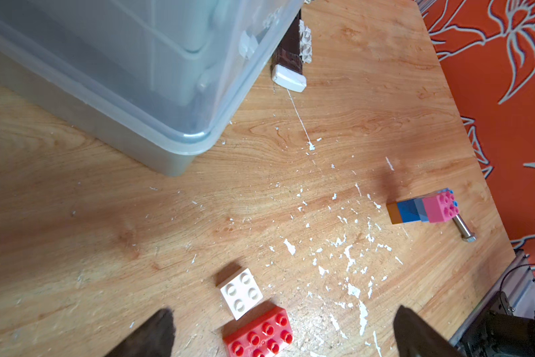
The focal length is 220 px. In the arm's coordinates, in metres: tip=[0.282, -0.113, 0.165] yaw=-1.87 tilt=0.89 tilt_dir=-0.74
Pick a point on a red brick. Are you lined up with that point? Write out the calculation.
Red brick: pixel (259, 343)
Spot straight below the gripper: (210, 291)
Offset right in the picture ≈ 0.045 m
Offset up in the picture ≈ -0.044 m
Picture right, in the arm's axes = (cos(yaw), sin(yaw)) = (cos(-1.87), sin(-1.87)) = (-0.295, -0.956)
Picture up, in the arm's axes = (-sin(yaw), cos(yaw)) = (0.956, -0.295)
Move = offset right · picture right + offset up · picture up = 0.045 · (-0.295, -0.956) + (-0.044) · (0.956, -0.295) = (-0.055, -0.030) m
Goal = tip + move = (0.282, -0.113) + (-0.055, -0.030) = (0.227, -0.143) m
Distance to move = √((-0.055)² + (-0.030)²) = 0.063 m
Lined up (within 0.02 m)? 0.063 ≥ 0.02, so no
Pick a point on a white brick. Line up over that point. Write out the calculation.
White brick: pixel (241, 292)
Spot straight below the gripper: (210, 291)
Offset right in the picture ≈ 0.025 m
Offset up in the picture ≈ -0.001 m
Picture right, in the arm's axes = (cos(yaw), sin(yaw)) = (cos(-1.87), sin(-1.87)) = (-0.295, -0.956)
Picture up, in the arm's axes = (-sin(yaw), cos(yaw)) = (0.956, -0.295)
Move = offset right · picture right + offset up · picture up = 0.025 · (-0.295, -0.956) + (-0.001) · (0.956, -0.295) = (-0.008, -0.024) m
Goal = tip + move = (0.282, -0.113) + (-0.008, -0.024) = (0.274, -0.137) m
Distance to move = √((-0.008)² + (-0.024)²) = 0.025 m
Lined up before the move (within 0.02 m)? 0.025 ≥ 0.02, so no
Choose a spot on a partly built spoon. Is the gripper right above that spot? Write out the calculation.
Partly built spoon: pixel (422, 209)
Spot straight below the gripper: (210, 291)
Offset right in the picture ≈ 0.262 m
Offset up in the picture ≈ 0.091 m
Picture right, in the arm's axes = (cos(yaw), sin(yaw)) = (cos(-1.87), sin(-1.87)) = (-0.295, -0.956)
Picture up, in the arm's axes = (-sin(yaw), cos(yaw)) = (0.956, -0.295)
Move = offset right · picture right + offset up · picture up = 0.262 · (-0.295, -0.956) + 0.091 · (0.956, -0.295) = (0.010, -0.277) m
Goal = tip + move = (0.282, -0.113) + (0.010, -0.277) = (0.292, -0.390) m
Distance to move = √(0.010² + (-0.277)²) = 0.277 m
Lined up (within 0.02 m)? 0.277 ≥ 0.02, so no
